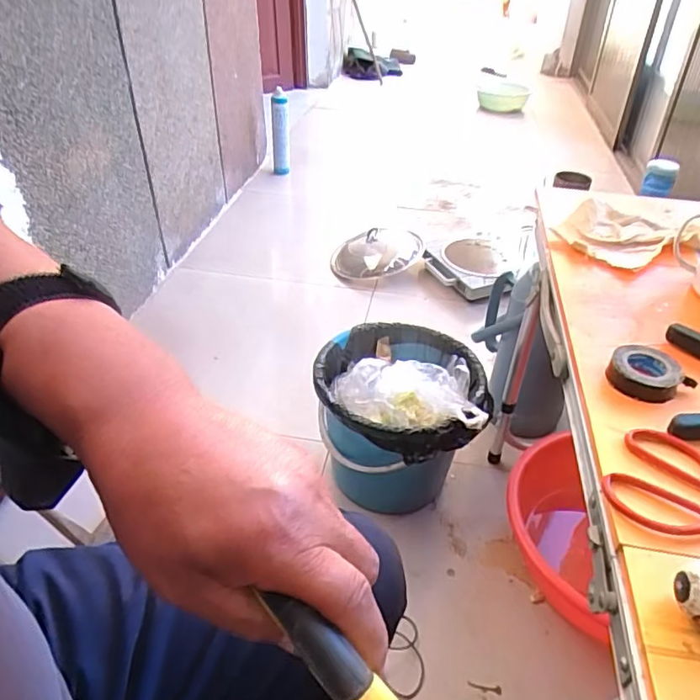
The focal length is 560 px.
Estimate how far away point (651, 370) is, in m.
0.46
